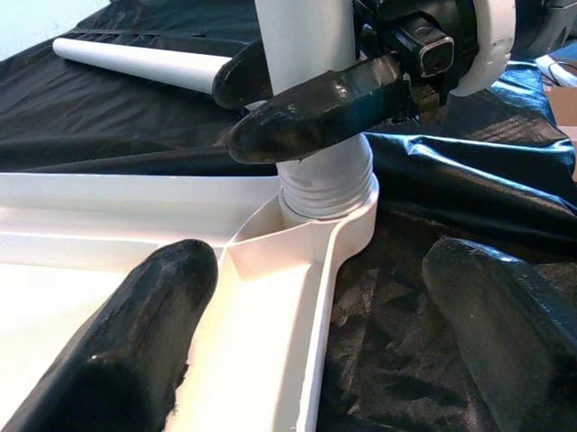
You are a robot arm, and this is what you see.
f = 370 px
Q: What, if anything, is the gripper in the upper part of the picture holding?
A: It is holding an upright white cylindrical tube between its black fingers.
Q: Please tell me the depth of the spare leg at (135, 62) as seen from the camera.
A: 33.3 cm.
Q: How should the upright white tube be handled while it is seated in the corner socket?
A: It should be held firmly around its shaft and kept upright so that it does not tilt in the socket.
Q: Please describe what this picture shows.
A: The picture shows black robotic gripper fingers around a white, rimmed, panel-like object with a white tube standing at its corner, while another white tube lies on black sheeting in the background.
